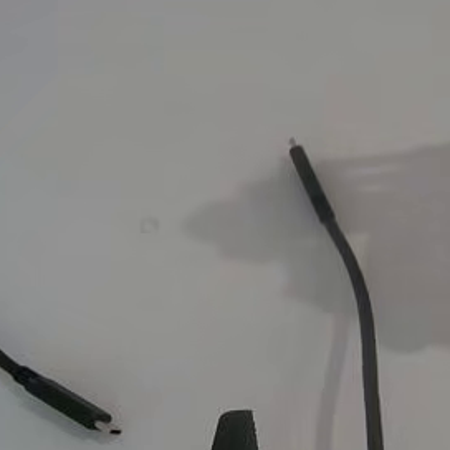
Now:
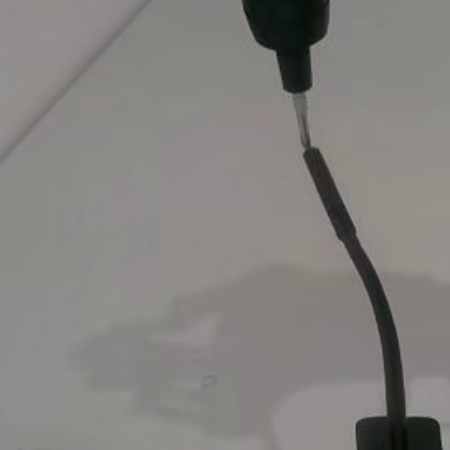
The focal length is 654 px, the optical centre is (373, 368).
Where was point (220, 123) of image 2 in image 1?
out of view
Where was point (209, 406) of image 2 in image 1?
[147, 252]
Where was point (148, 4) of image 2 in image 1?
out of view
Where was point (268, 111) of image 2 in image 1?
out of view
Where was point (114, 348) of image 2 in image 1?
[35, 166]
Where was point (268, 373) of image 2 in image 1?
[224, 224]
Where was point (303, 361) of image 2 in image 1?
[268, 217]
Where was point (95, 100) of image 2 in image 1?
out of view
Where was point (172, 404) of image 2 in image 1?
[102, 244]
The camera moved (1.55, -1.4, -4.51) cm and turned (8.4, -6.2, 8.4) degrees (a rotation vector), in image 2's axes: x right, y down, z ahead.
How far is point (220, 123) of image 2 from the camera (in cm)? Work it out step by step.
Same point in image 1: out of view, so can't triangulate
Depth by eye ≈ 48.8 cm
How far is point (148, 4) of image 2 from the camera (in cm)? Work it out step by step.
Same point in image 1: out of view, so can't triangulate
Depth by eye ≈ 63.5 cm
